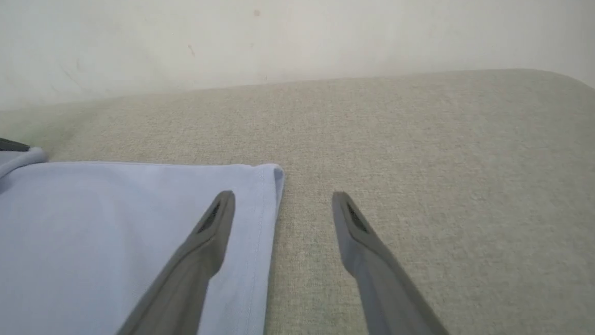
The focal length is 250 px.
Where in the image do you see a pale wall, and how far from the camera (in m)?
(285, 28), 0.412 m

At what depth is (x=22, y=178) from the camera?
0.238 metres

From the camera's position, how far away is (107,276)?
0.171 meters

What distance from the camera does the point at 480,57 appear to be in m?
0.463

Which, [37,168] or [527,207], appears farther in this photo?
[37,168]

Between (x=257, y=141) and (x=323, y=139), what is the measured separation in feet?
0.216

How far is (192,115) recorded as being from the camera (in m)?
0.295

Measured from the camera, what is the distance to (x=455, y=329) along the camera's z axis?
0.144m

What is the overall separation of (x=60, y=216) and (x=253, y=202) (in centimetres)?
17.4

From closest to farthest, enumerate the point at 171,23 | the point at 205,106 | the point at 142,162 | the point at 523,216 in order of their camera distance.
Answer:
1. the point at 523,216
2. the point at 142,162
3. the point at 205,106
4. the point at 171,23

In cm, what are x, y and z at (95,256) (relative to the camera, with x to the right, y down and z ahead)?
(-15.3, 6.8, 18.1)

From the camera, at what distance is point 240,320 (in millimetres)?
151

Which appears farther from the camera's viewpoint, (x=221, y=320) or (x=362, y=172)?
(x=362, y=172)

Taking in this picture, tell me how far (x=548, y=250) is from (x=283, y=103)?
0.855ft

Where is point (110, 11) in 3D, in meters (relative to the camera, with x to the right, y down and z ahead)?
(-0.300, -0.250, 0.378)

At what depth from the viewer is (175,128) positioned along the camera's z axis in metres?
0.277

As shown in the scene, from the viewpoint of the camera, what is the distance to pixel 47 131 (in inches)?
11.86

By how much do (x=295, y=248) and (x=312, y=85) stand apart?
0.218 meters
